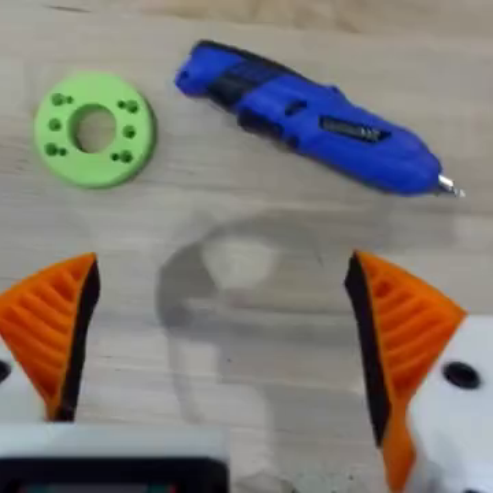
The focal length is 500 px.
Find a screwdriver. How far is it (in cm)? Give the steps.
Pixel: (288, 108)
Edge pixels: (187, 61), (454, 182)
Size in the image = sqrt((454 - 187)**2 + (182 - 61)**2) = 293 px
Physical size ~ 22.2 cm
Depth = focal length * physical size / size in the image = 500 * 22.2 / 293 = 37.9 cm
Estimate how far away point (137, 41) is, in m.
0.401
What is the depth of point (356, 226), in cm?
39.3
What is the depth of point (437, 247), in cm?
39.1
